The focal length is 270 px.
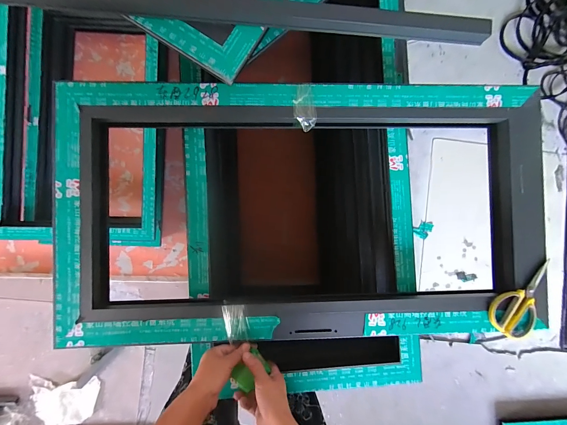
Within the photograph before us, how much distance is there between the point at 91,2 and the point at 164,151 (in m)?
0.692

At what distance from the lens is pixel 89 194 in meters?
0.498

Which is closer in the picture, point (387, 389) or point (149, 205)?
point (149, 205)

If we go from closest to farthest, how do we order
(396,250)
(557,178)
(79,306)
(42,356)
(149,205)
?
(79,306) → (396,250) → (149,205) → (42,356) → (557,178)

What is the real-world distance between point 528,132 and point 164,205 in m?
1.188

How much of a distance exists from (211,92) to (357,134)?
373mm

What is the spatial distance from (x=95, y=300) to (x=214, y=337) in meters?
0.227

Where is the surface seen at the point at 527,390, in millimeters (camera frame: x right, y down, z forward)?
(1159, 848, 1258)

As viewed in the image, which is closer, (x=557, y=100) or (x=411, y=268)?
(x=411, y=268)

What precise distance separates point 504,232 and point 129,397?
150.6 cm

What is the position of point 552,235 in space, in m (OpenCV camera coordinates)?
(1.393, 0.123, 1.394)

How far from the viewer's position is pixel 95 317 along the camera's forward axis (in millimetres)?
491

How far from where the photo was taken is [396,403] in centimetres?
124.5

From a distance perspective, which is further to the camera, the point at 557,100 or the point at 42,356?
the point at 557,100

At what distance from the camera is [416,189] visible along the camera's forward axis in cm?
135.0

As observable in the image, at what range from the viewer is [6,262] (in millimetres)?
1147

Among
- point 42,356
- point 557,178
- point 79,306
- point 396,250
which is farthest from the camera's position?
point 557,178

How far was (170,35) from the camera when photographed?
0.450m

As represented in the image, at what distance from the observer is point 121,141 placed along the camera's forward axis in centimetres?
121.1

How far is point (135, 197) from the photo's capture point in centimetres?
122.5

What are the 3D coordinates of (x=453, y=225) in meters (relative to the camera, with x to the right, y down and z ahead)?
(0.842, 0.068, 1.338)

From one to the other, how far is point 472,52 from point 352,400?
5.735ft

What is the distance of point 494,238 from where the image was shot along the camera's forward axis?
58.0 cm
